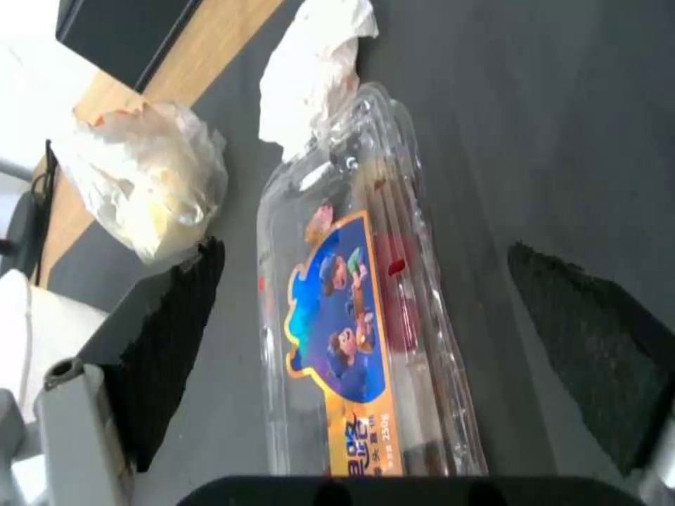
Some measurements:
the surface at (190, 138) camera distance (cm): 26.4
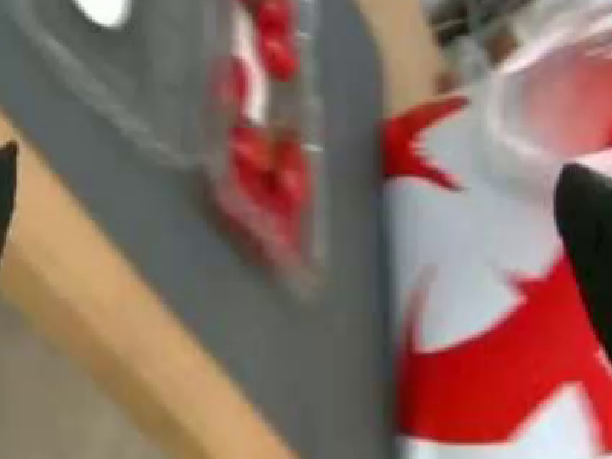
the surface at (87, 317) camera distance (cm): 25.5
